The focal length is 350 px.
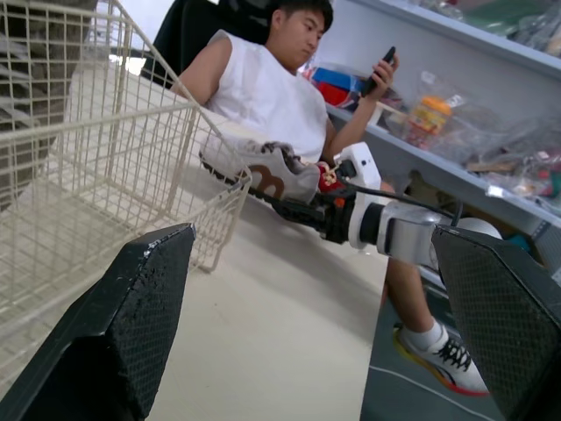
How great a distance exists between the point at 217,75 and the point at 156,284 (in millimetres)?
1103

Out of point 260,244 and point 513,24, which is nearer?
point 260,244

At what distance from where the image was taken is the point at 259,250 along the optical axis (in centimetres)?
41.7

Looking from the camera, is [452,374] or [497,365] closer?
[497,365]

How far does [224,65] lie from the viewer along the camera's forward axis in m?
1.078

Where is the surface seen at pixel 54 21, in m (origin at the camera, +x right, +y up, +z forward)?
(-0.138, 0.112, 0.210)

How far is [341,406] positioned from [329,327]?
8.2 cm

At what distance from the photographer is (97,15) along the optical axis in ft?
0.766

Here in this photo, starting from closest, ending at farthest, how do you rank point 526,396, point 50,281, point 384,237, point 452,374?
point 526,396, point 50,281, point 384,237, point 452,374

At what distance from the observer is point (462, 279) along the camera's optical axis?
0.282 feet

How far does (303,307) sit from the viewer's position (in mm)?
362

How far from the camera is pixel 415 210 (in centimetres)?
39.6

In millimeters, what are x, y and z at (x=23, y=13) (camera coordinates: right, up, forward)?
(-147, 109, 196)

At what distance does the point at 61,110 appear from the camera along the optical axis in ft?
0.805

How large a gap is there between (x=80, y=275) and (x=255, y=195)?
0.231m

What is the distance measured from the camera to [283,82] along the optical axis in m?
1.151

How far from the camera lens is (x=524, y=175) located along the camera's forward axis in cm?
124.6

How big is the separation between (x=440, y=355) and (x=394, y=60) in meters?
0.903

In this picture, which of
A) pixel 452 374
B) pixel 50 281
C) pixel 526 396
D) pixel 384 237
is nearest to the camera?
pixel 526 396

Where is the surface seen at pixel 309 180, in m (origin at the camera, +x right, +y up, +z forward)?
(0.036, 0.034, 0.447)

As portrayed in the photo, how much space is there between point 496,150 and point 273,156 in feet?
3.865

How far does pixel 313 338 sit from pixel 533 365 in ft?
0.939

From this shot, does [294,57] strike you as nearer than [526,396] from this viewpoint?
No
